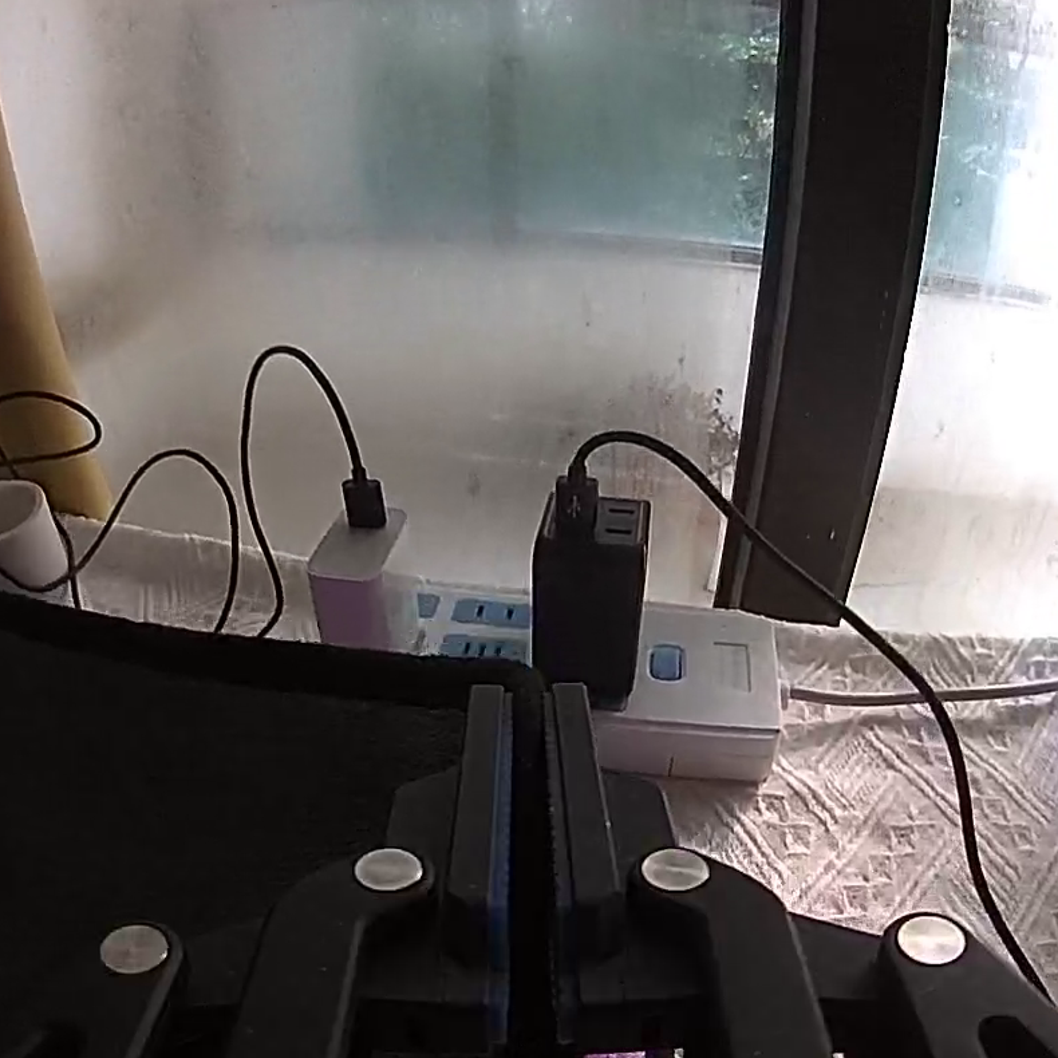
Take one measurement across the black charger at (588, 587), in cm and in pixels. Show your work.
True span: about 3.7 cm
Edge pixels: (534, 581), (644, 594)
Span in pixels = sqrt((644 - 534)^2 + (594 - 581)^2) = 111 px
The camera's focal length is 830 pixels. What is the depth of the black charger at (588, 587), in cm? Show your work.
Depth = focal length * true span / span in pixels = 830 * 3.7 / 111 = 27.7 cm
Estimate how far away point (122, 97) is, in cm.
41.7
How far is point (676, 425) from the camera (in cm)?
48.6
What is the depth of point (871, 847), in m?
0.261
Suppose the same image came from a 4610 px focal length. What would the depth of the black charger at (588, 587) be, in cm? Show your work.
Depth = focal length * true span / span in pixels = 4610 * 3.7 / 111 = 153.7 cm
